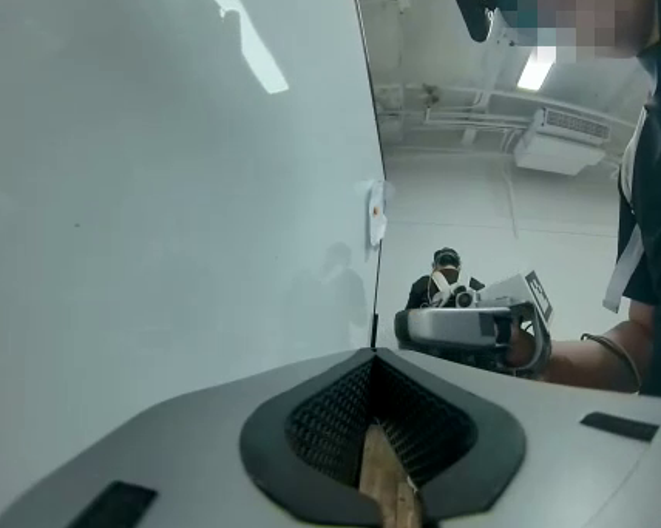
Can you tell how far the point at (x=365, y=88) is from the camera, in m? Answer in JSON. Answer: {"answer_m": 0.461}
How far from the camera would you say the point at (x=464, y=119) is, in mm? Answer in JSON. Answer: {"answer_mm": 1955}
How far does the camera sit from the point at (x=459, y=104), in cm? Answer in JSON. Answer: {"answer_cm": 179.3}
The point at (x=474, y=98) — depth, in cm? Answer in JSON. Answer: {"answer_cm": 166.6}
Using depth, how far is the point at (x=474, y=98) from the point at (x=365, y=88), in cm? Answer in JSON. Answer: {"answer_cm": 216.1}
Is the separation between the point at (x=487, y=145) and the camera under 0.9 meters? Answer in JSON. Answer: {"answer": false}
